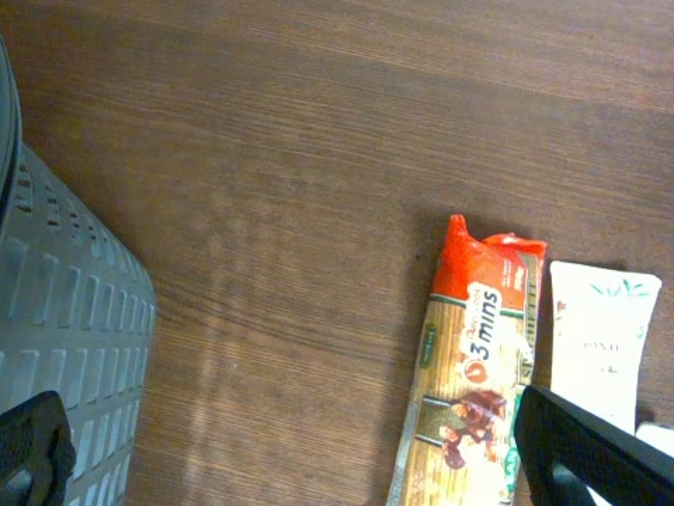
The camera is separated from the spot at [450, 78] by 17.2 inches.
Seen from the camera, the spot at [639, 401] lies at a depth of 14.8 inches.
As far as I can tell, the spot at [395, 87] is 17.0 inches from the camera.
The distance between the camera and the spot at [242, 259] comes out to 15.2 inches.
